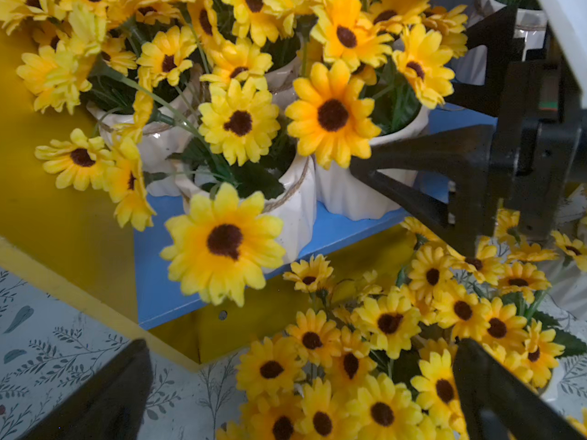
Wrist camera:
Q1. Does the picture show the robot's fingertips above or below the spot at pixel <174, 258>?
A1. below

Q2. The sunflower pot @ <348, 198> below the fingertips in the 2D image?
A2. no

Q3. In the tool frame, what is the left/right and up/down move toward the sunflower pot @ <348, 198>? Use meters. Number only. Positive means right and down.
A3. [0.034, 0.025]

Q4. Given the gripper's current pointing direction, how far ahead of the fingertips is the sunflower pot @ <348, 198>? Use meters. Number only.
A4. 0.131

